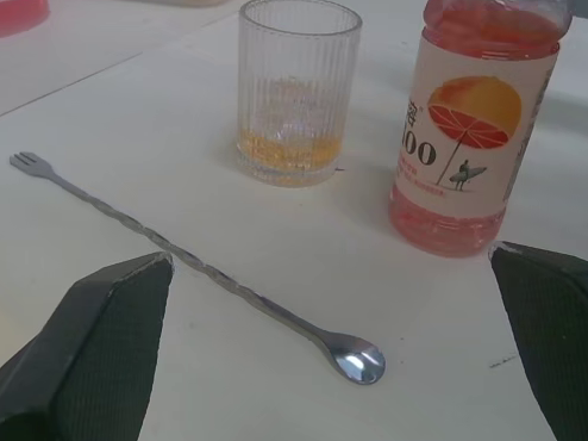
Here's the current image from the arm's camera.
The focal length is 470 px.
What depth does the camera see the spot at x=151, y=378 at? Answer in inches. approx. 3.4 inches
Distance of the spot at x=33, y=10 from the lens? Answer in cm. approx. 44.9 centimetres
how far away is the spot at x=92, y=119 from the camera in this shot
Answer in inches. approx. 13.1 inches
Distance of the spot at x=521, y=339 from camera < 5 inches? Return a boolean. true
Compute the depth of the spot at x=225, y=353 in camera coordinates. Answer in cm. approx. 19.7 centimetres
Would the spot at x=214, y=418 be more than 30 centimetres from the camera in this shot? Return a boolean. false
